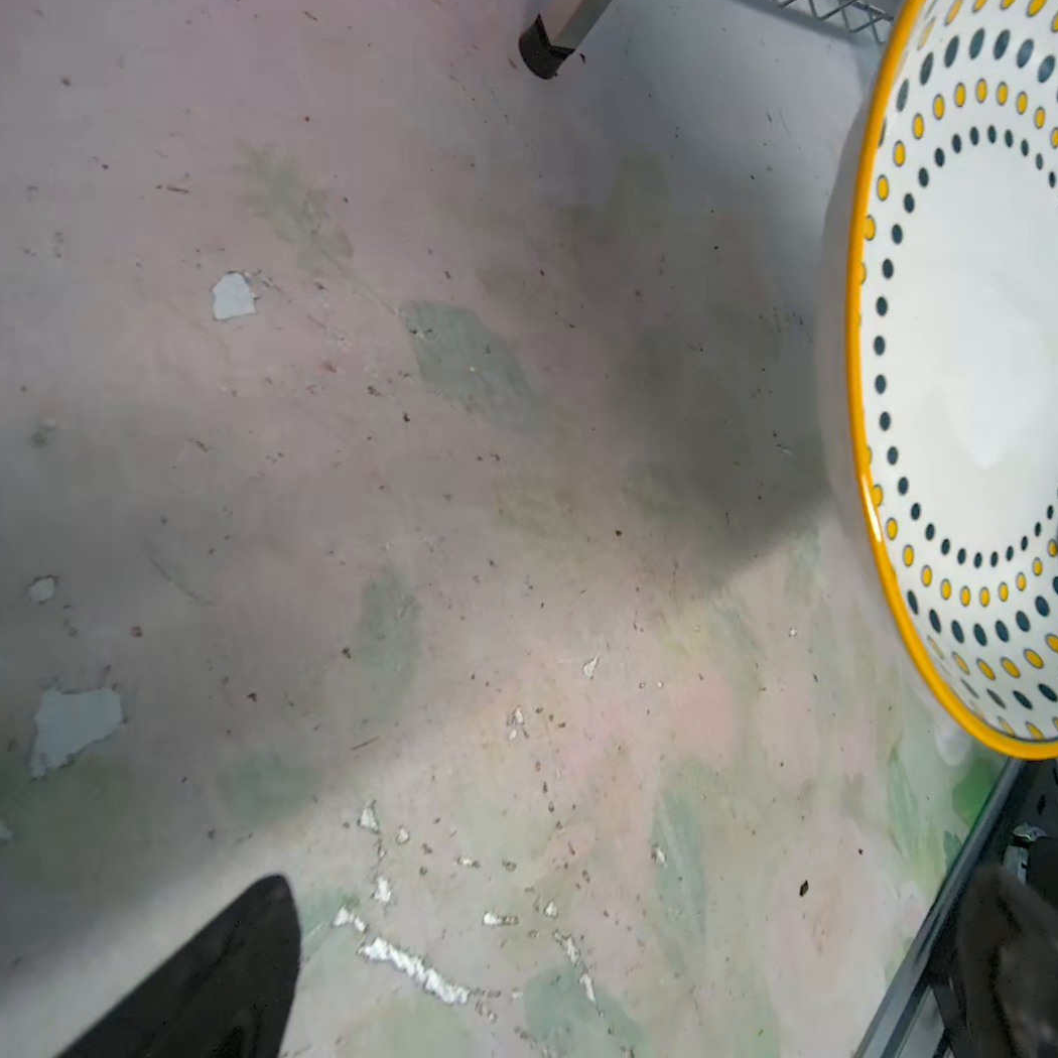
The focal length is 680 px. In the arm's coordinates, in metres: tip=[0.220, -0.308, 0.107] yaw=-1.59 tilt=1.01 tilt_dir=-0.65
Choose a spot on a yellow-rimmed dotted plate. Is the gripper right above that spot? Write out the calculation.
Yellow-rimmed dotted plate: pixel (1015, 320)
Where the gripper would land: (360, 812)
Error right in the picture ≈ 0.152 m
Error up in the picture ≈ 0.134 m
Picture right, in the arm's axes = (cos(yaw), sin(yaw)) = (cos(-1.59), sin(-1.59)) = (-0.019, -1.000)
Picture up, in the arm's axes = (-sin(yaw), cos(yaw)) = (1.000, -0.019)
Move = error right · picture right + error up · picture up = 0.152 · (-0.019, -1.000) + 0.134 · (1.000, -0.019) = (0.131, -0.155) m
New position = tip + move = (0.220, -0.308) + (0.131, -0.155) = (0.351, -0.463) m
Length of the move = √(0.131² + (-0.155)²) = 0.203 m
Lined up (within 0.02 m)? 0.203 ≥ 0.02, so no
